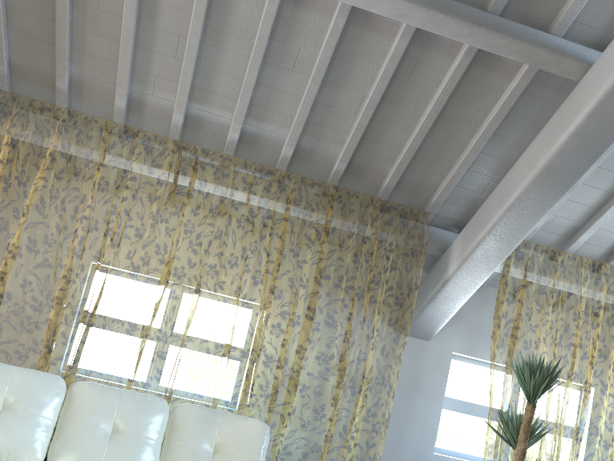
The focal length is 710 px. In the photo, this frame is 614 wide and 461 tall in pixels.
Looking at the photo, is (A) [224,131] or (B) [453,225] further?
(B) [453,225]

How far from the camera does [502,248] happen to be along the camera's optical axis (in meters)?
5.28

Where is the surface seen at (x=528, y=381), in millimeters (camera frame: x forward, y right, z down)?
(4485, 1417, 963)

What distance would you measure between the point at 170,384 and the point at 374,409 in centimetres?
323

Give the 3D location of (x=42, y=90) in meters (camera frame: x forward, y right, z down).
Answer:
(5.37, -1.96, -1.03)

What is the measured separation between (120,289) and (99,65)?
6335 mm

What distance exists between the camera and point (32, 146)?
11416 mm

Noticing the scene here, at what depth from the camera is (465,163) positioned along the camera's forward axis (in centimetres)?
536

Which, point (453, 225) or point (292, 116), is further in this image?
point (453, 225)

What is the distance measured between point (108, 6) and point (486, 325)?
4225 millimetres

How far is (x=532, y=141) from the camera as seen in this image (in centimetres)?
480

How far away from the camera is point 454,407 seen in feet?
21.5

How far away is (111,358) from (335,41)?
7452 millimetres

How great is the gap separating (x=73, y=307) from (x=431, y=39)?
806cm

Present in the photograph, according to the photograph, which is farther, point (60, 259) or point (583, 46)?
point (60, 259)

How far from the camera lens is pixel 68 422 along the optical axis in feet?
10.4

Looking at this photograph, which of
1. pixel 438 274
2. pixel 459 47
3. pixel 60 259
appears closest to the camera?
pixel 459 47

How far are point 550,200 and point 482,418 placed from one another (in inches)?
104

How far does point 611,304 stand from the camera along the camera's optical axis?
40.3ft

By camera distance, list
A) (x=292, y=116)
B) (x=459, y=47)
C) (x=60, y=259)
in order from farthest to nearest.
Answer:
(x=60, y=259) → (x=292, y=116) → (x=459, y=47)

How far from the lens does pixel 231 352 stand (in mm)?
10942

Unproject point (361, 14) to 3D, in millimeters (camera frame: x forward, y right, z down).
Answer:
(4529, 342, -1362)

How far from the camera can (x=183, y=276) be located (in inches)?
438
